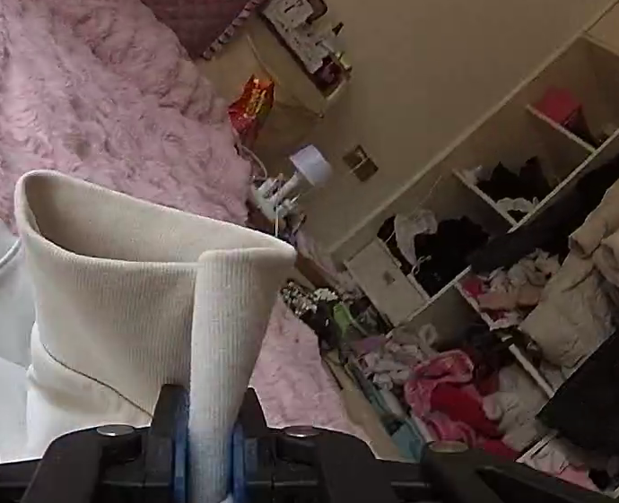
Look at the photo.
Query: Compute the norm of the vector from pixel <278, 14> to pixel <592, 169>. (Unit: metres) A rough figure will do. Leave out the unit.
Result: 1.4
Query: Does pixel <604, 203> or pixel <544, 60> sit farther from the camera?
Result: pixel <544, 60>
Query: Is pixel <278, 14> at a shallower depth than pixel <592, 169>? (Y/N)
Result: Y
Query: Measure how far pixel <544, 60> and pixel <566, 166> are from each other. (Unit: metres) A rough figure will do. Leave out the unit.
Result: 0.5
